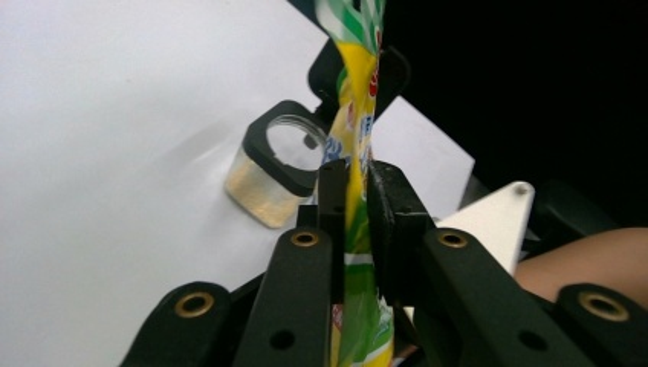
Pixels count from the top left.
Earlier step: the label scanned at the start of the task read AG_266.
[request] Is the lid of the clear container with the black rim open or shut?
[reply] Open
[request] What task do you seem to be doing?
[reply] Moving a colourful packet with the gripper
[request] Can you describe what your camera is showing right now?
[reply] Black gripper jaws hold a shiny yellow and green packet above a white surface, with a clear, black-rimmed container behind it and part of someone's bare skin at the right.
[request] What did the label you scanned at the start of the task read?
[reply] The label read AG_266.
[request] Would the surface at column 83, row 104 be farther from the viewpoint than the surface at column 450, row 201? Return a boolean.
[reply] False
